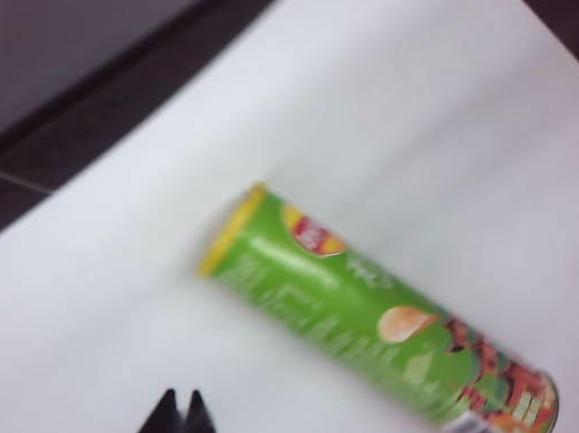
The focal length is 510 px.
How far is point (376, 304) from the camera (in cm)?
27.2
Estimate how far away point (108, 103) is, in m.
1.014
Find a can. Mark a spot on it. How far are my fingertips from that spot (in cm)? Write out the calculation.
Where the fingertips would meet: at (180, 410), depth ≈ 9.5 cm
Can: at (273, 254), depth ≈ 27.1 cm
Forward = object depth − fingertip depth = 27.1 − 9.5 = 17.6 cm
Right of the fingertips ≈ 3.1 cm
Down from the fingertips ≈ -1.1 cm
Straight-line distance = √(forward² + right² + down²) = √(17.6² + 3.1² + (-1.1)²) = 17.9 cm
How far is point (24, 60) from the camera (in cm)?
80.9
